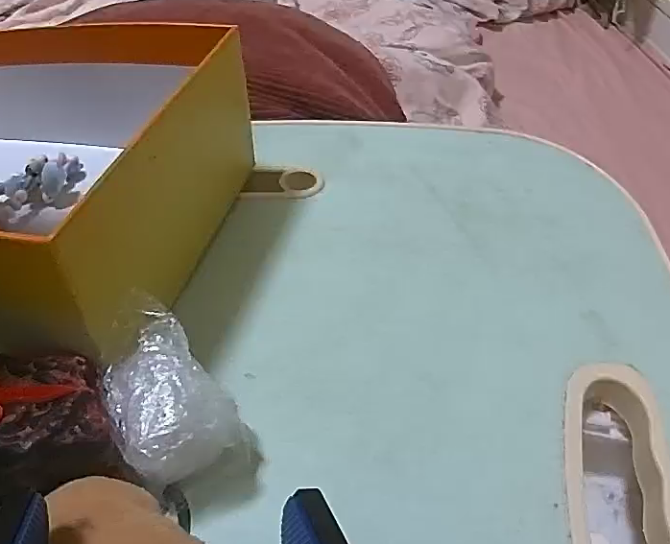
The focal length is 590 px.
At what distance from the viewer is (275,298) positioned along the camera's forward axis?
7.92 inches

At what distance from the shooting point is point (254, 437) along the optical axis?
0.16 m

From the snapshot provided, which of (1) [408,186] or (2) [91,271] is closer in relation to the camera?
(2) [91,271]

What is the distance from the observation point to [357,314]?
198mm

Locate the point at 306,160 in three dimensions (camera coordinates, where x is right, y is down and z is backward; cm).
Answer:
(-1.1, -4.8, -25.6)

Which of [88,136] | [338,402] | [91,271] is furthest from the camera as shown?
[88,136]

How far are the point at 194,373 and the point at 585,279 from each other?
15.1cm

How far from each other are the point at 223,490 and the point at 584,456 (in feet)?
0.39

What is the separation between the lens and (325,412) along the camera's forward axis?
6.73 inches

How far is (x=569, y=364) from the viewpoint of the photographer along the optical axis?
0.19 m

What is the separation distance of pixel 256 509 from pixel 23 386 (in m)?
0.07

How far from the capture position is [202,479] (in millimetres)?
153

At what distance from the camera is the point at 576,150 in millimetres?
595

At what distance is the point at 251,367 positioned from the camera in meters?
0.18

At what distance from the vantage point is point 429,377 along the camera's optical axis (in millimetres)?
181

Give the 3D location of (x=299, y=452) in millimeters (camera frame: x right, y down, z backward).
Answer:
(-9, 50, -161)

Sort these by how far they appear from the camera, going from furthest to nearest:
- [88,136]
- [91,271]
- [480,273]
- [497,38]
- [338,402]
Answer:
[497,38] > [88,136] > [480,273] > [338,402] > [91,271]

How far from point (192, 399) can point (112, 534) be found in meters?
0.04

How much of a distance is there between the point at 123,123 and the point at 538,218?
18.2cm

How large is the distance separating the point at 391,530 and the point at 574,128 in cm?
59.4

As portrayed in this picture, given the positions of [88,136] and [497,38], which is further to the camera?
[497,38]

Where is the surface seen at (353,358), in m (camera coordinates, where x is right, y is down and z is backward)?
(0.006, 0.027, -0.185)

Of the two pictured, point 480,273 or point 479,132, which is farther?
point 479,132
